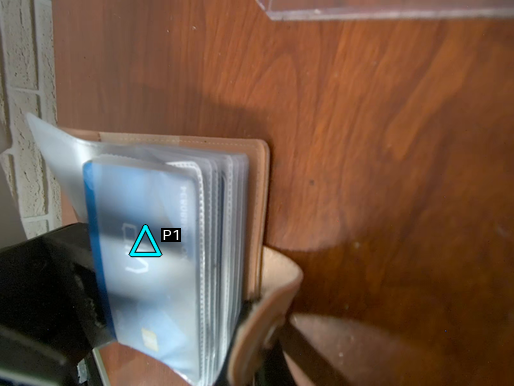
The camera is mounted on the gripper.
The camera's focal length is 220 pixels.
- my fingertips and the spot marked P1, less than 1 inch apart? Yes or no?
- no
